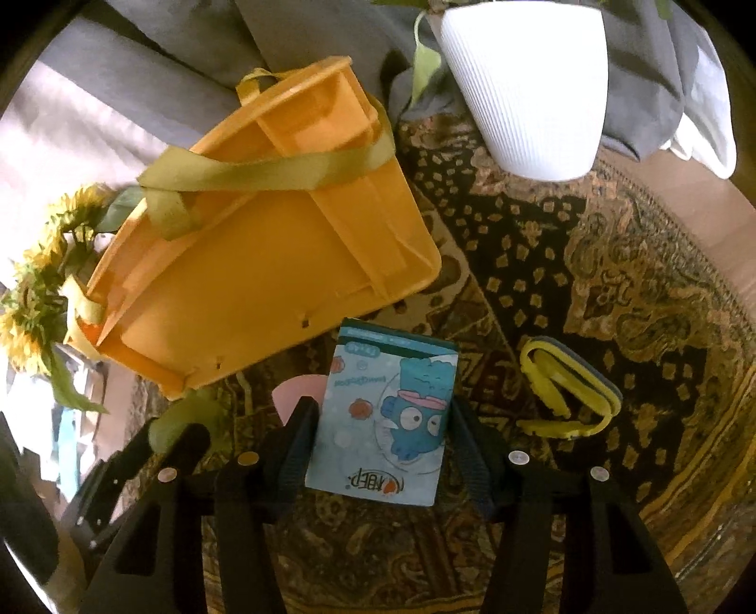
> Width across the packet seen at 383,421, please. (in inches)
Looks like 2.0 in.
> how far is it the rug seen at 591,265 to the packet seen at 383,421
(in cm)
Roughly 15.8 cm.
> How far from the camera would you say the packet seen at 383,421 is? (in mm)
Estimated at 105 mm.
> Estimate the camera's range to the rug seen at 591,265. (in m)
That's 0.148 m.
